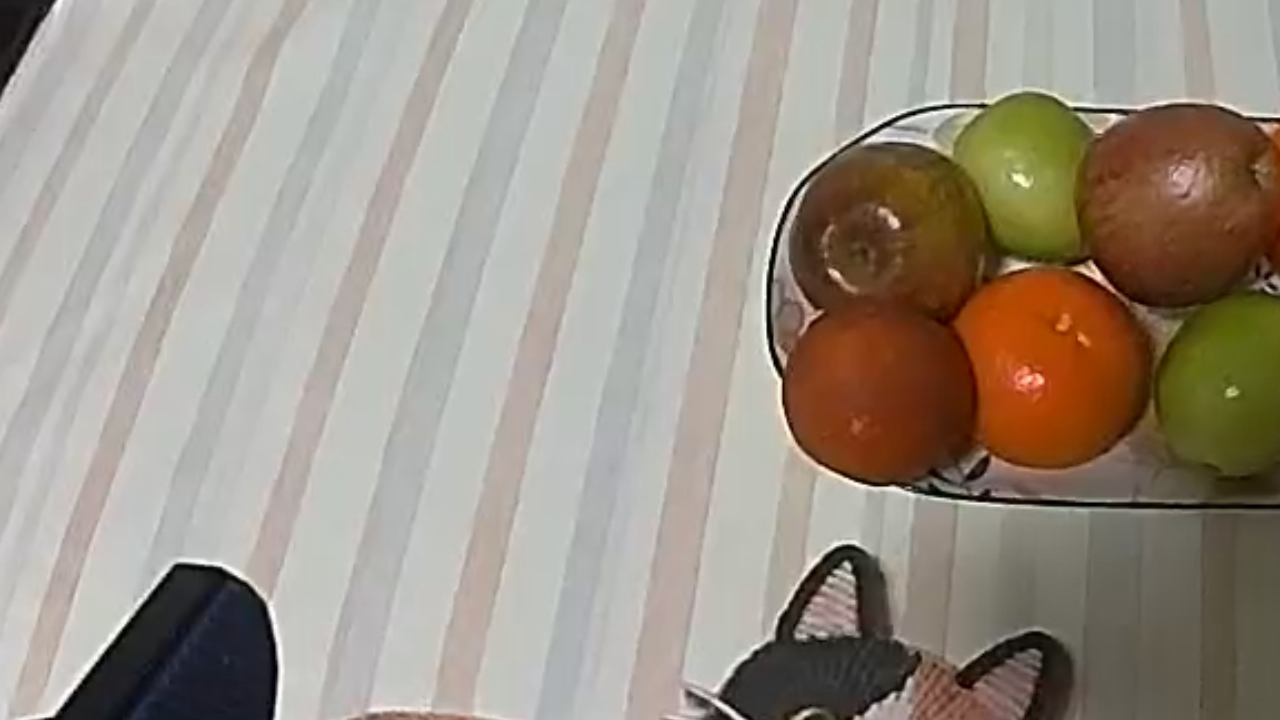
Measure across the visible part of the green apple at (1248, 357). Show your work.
True span ≈ 5.8 cm
Opposite edges: (1219, 474), (1265, 291)
Apparent span = √((1265 - 1219)² + (474 - 291)²) = 189 px
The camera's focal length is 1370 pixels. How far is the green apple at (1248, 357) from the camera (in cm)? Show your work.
Depth = focal length × true span / apparent span = 1370 × 5.8 / 189 = 42.0 cm
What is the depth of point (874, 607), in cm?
41.5
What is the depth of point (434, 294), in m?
0.492
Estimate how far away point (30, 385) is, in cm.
47.2
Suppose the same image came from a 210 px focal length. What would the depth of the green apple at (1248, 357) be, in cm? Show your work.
Depth = focal length × true span / apparent span = 210 × 5.8 / 189 = 6.4 cm
